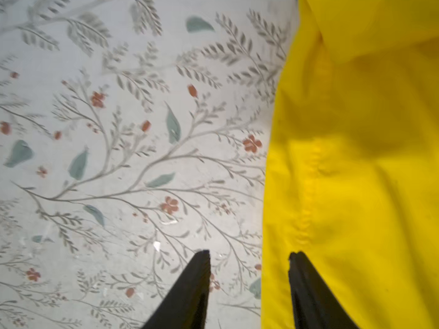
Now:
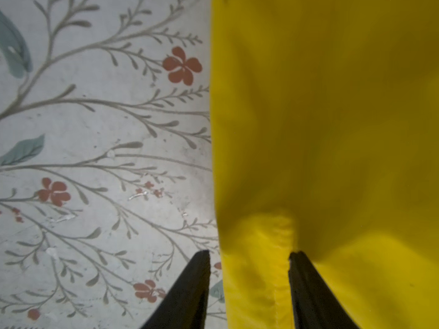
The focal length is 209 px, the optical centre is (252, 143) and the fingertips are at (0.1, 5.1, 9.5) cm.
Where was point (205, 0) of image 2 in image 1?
[267, 116]
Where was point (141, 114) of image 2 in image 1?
[227, 165]
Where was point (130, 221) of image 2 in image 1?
[208, 228]
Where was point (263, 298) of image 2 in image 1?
[286, 290]
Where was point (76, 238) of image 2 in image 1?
[173, 236]
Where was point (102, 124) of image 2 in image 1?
[206, 169]
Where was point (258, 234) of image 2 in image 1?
[286, 243]
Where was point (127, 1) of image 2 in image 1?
[231, 114]
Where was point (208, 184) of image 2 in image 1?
[258, 209]
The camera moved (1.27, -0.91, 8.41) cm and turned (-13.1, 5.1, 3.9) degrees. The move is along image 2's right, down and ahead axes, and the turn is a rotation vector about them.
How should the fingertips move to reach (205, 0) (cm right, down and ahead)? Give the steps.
Same point in image 1: (267, 116)
Lens distortion: small, but non-square pixels can throw off triangulation
Depth ≈ 8.1 cm
Right of the camera ≈ -1.8 cm
Down from the camera ≈ -5.2 cm
Offset = (right, down, depth) - fingertips = (-1.8, -5.2, 8.1) - (0.1, 5.1, 9.5) = (-1.9, -10.3, -1.4) cm
Between the fingers? no
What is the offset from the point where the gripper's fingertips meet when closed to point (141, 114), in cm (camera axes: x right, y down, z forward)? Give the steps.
Same point in image 1: (227, 165)
Lens distortion: small
With the camera's turn undone = (227, 165) rotated by (13.1, -5.1, -3.9) degrees = (208, 119)
Parallax in x = 208 - 141 = 67 px
Pixels from centre = 208 - 252 = -44 px
Depth = (focal length * move right - pixels from centre * move ahead) / parallax = (209 * 1.27 - (-44) * 8.41) / 67 = (265.43 - (-370.04)) / 67 = 635.47 / 67 = 9.5 cm
Right of the camera = (x - centre x) * depth / focal length = (141 - 252) * 9.5 / 209 = -5.0 cm
Down from the camera = (y - centre y) * depth / focal length = (114 - 143) * 9.5 / 209 = -1.3 cm
Offset = (right, down, depth) - fingertips = (-5.0, -1.3, 9.5) - (0.1, 5.1, 9.5) = (-5.1, -6.4, 0.0) cm
Between the fingers? no
